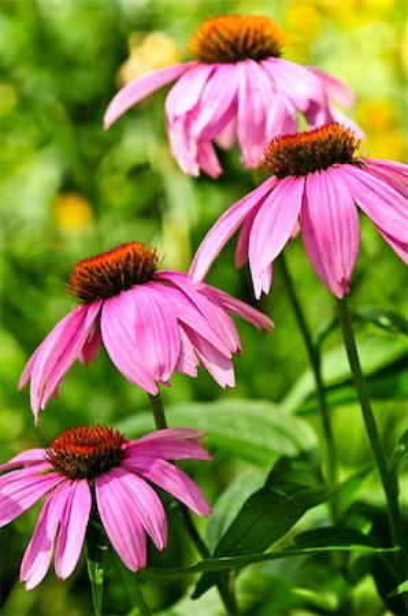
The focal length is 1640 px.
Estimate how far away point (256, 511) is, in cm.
54.5
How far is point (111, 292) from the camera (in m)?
0.54
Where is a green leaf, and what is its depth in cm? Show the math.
Position in the image: (247, 560)
Edges: (137, 574), (397, 549)
Span in the image = √((397 - 137)² + (574 - 549)²) = 261 px
True span ≈ 8.0 cm
Distance = focal length × true span / span in the image = 1640 × 8.0 / 261 = 50.3 cm
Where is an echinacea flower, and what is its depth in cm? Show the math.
Position in the image: (140, 325)
Edges: (47, 336), (266, 316)
Span in the image = √((266 - 47)² + (336 - 316)²) = 220 px
True span ≈ 7.0 cm
Distance = focal length × true span / span in the image = 1640 × 7.0 / 220 = 52.2 cm
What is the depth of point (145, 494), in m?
0.50
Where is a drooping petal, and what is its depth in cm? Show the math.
Position in the image: (330, 229)
Edges: (323, 171), (340, 297)
Span in the image = √((340 - 323)² + (297 - 171)²) = 127 px
True span ≈ 3.8 cm
Distance = focal length × true span / span in the image = 1640 × 3.8 / 127 = 49.1 cm
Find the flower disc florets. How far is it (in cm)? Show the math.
Position in the image: (310, 151)
Edges: (260, 162), (359, 140)
Span in the image = √((359 - 260)² + (162 - 140)²) = 101 px
True span ≈ 3.2 cm
Distance = focal length × true span / span in the image = 1640 × 3.2 / 101 = 52.0 cm
